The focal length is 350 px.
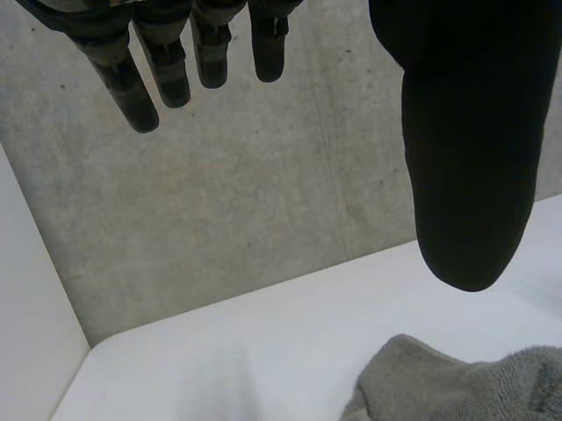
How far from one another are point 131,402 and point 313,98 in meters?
0.60

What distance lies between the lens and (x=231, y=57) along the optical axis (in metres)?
0.63

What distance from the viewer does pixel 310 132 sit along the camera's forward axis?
27.12 inches

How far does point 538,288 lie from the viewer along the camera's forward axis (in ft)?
1.92

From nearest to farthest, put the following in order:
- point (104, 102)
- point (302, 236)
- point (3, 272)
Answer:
point (3, 272) → point (104, 102) → point (302, 236)

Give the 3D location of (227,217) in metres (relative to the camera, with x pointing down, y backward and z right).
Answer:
(0.009, -0.690, -0.108)

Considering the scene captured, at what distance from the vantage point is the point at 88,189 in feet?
2.06

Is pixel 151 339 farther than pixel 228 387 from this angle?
Yes

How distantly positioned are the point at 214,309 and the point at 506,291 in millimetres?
540

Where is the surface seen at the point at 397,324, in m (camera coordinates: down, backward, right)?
(0.187, -0.575, 0.193)

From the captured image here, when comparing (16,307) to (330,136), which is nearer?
(16,307)

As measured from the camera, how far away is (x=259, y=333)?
605mm

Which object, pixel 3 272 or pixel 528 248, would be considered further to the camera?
pixel 528 248

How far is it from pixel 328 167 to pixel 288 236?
16.7cm

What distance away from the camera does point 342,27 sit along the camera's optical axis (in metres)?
0.66

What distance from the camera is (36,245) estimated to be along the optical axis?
23.74 inches

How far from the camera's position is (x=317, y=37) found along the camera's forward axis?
25.71 inches

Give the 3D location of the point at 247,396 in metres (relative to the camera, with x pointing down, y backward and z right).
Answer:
(0.264, -0.494, -0.050)

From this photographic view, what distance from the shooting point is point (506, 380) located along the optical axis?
0.26 meters

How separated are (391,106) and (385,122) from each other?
3.4 centimetres

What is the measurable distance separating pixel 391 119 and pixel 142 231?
0.55 m

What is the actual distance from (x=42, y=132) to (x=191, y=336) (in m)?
0.45

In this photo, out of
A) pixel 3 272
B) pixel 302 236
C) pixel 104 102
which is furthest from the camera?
pixel 302 236
